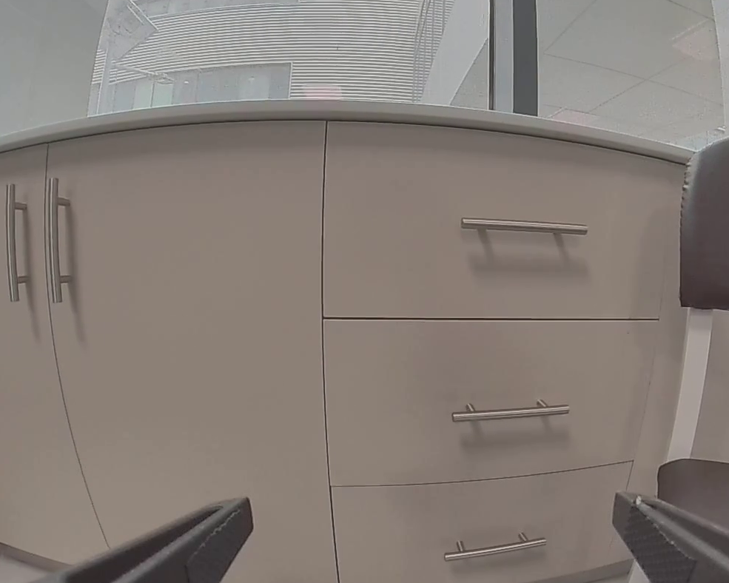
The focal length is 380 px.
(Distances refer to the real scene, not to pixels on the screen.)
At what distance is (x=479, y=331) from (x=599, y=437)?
0.250m

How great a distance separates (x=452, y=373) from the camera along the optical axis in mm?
442

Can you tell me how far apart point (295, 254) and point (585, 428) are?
44.3 cm

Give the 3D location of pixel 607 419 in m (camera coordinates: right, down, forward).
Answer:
(0.337, 0.180, 0.448)

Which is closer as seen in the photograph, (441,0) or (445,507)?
(445,507)

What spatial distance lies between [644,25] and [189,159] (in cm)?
122.4

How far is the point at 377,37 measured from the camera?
891 mm

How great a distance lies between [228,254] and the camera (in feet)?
1.409

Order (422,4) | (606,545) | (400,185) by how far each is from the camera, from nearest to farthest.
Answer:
(400,185) → (606,545) → (422,4)

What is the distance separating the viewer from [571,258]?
423 millimetres

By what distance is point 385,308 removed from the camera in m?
0.434

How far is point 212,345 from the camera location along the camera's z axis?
1.451 feet

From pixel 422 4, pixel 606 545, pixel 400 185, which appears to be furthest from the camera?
pixel 422 4

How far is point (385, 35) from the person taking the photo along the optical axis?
891 millimetres

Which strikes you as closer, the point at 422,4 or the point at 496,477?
the point at 496,477

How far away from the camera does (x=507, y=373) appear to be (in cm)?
44.1

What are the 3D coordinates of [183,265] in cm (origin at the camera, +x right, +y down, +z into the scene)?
(-21.1, -3.1, 43.2)

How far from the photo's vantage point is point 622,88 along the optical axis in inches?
31.73

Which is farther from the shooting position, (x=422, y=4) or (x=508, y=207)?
(x=422, y=4)

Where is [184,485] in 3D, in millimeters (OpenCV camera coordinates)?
(-254, 259, 467)

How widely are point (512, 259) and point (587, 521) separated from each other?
0.438 meters

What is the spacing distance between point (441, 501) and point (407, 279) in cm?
30.5

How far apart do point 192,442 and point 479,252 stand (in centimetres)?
43.1
